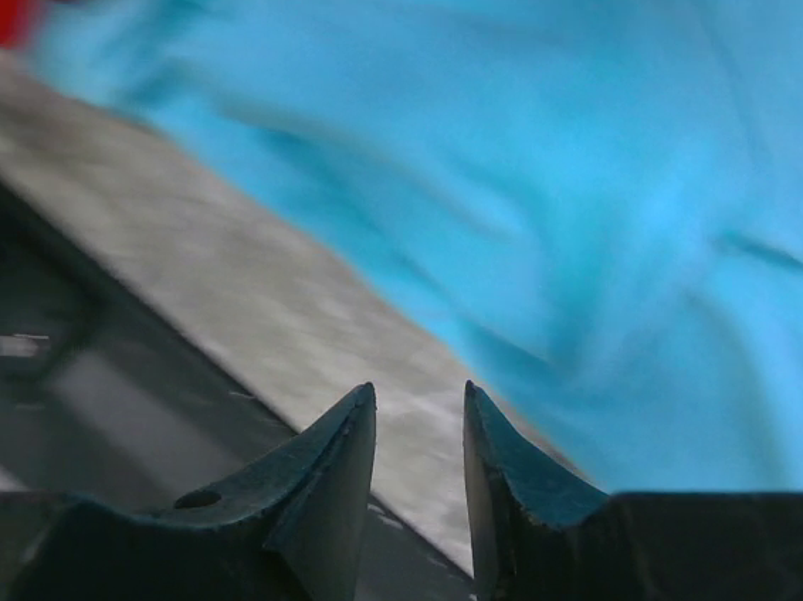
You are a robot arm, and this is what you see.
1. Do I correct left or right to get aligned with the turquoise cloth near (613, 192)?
Right
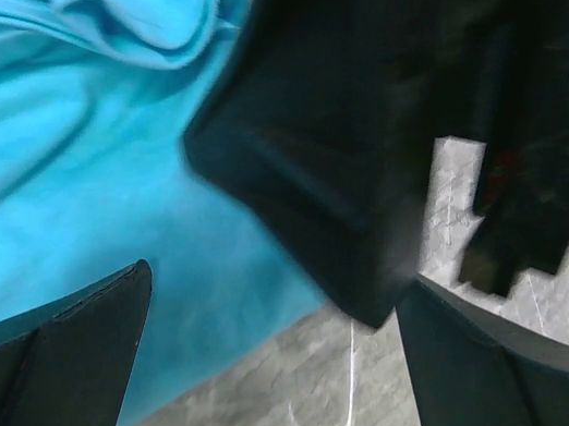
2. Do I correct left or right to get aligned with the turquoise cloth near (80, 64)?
Left
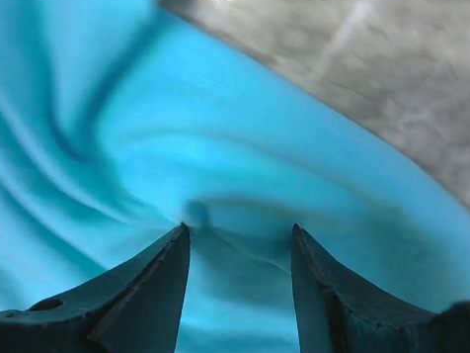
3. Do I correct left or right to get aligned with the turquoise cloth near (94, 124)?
Left
